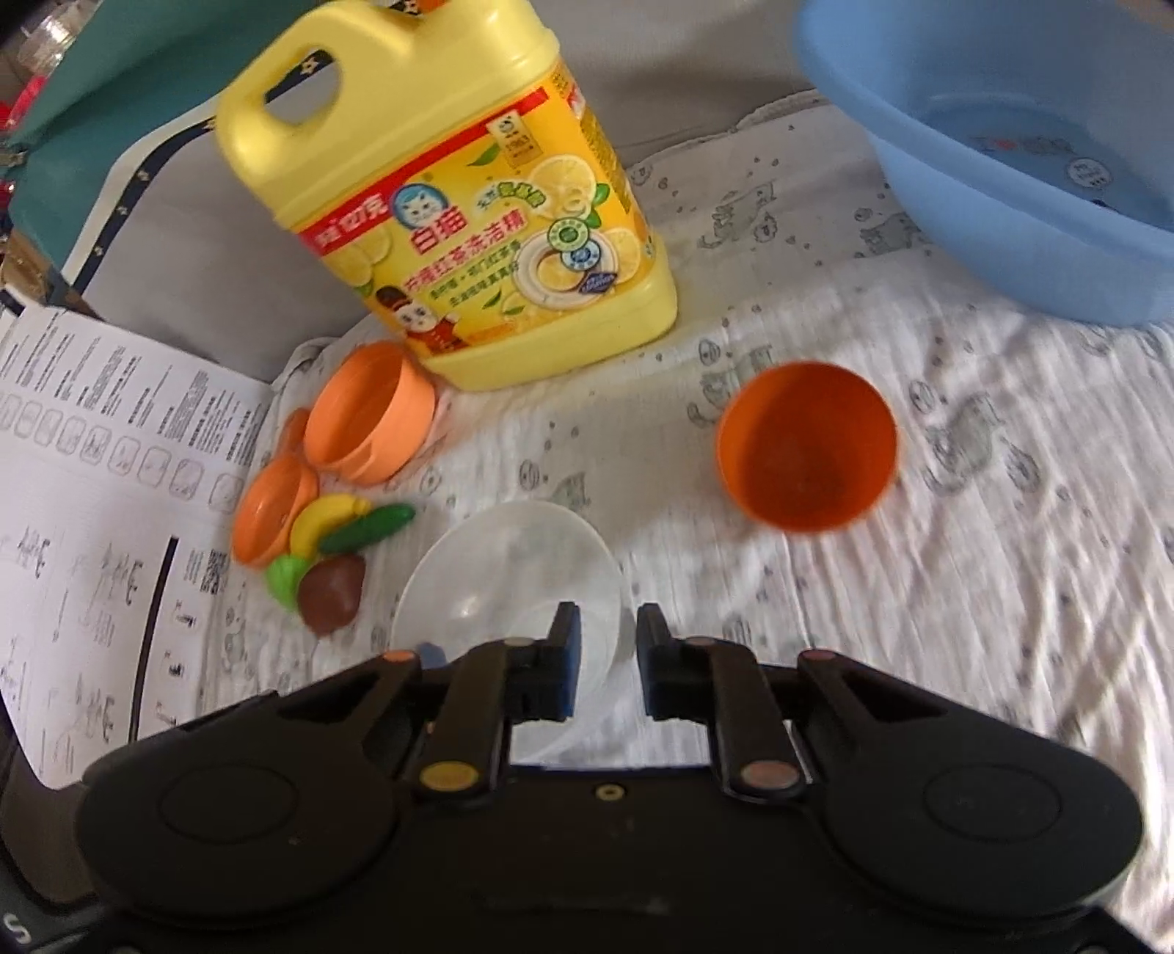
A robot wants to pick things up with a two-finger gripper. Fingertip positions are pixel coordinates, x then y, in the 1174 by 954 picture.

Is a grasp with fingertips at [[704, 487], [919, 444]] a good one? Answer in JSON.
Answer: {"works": true}

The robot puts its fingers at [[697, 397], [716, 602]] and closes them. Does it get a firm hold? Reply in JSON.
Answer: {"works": false, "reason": "slips"}

